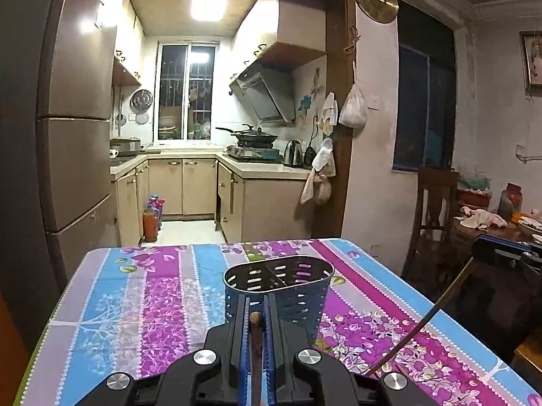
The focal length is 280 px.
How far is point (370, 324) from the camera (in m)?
0.472
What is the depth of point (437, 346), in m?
0.397
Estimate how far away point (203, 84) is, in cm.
336.5
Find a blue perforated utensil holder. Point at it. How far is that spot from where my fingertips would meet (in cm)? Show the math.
Where the fingertips would meet: at (253, 301), depth ≈ 13.1 cm
Blue perforated utensil holder: at (292, 292), depth ≈ 33.3 cm
Forward = object depth − fingertip depth = 33.3 − 13.1 = 20.2 cm
Right of the fingertips ≈ 4.6 cm
Down from the fingertips ≈ 4.4 cm
Distance = √(forward² + right² + down²) = √(20.2² + 4.6² + 4.4²) = 21.2 cm
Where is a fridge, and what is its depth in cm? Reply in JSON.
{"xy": [32, 222], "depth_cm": 68.7}
